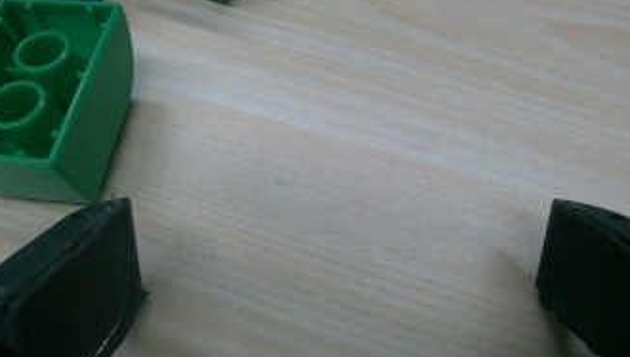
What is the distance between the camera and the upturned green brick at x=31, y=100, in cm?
9.7
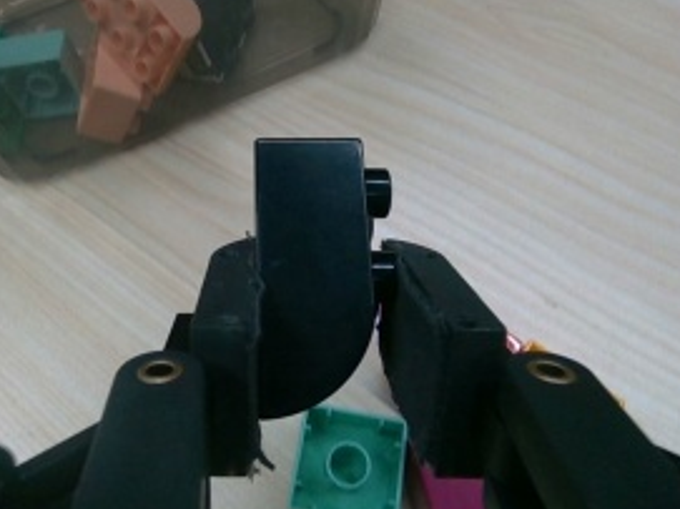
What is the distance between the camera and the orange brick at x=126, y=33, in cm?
18.5
